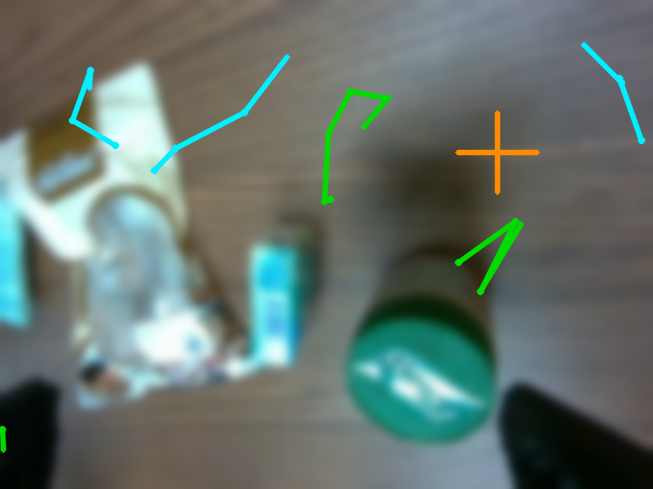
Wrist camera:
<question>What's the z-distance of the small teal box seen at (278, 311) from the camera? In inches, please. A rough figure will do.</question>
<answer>10</answer>
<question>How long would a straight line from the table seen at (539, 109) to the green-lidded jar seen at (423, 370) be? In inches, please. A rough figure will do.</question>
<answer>6</answer>
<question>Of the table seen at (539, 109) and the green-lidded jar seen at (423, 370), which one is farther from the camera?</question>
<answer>table</answer>
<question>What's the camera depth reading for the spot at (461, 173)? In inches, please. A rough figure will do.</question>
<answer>10</answer>
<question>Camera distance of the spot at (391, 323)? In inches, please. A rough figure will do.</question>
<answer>8</answer>
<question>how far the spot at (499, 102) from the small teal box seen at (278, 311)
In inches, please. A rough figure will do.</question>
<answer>6</answer>
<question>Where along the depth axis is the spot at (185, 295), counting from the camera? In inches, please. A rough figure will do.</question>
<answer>12</answer>
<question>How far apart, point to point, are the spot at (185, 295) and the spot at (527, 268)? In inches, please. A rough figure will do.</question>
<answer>8</answer>
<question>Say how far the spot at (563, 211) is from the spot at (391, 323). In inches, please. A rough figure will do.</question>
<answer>5</answer>
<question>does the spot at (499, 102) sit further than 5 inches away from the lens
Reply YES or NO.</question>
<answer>YES</answer>
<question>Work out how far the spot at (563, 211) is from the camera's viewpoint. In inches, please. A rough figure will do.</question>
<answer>9</answer>
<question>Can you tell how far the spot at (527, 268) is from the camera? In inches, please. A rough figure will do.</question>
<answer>10</answer>
